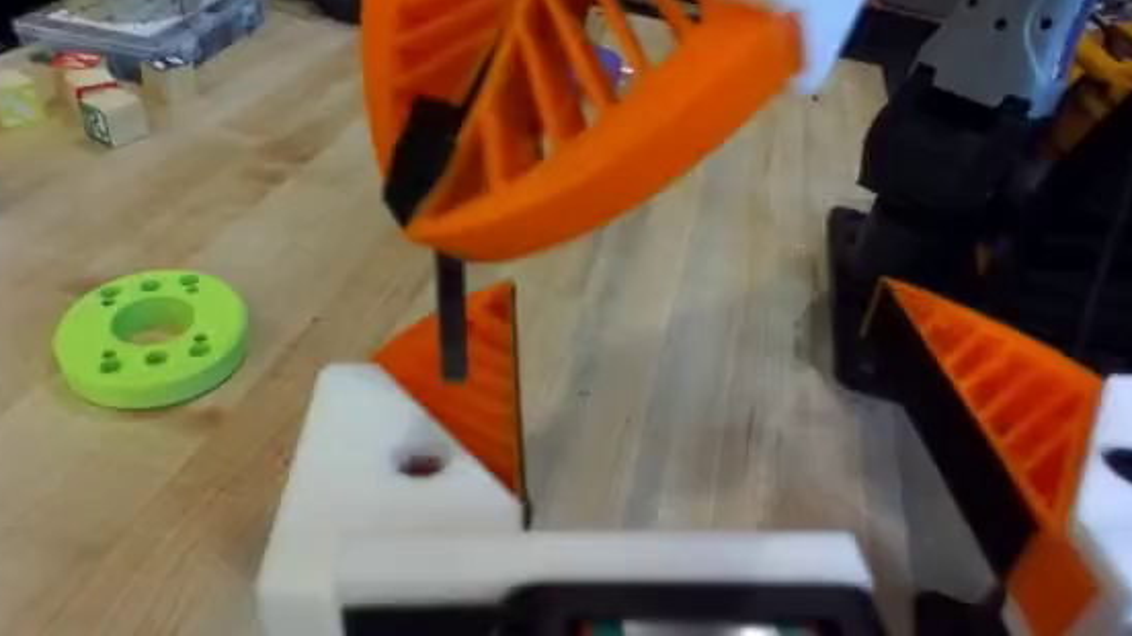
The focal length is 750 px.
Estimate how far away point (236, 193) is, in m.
0.510
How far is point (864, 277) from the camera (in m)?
0.480
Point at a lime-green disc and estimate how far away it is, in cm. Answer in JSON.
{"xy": [150, 337], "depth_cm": 38.7}
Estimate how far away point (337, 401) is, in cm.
11.5
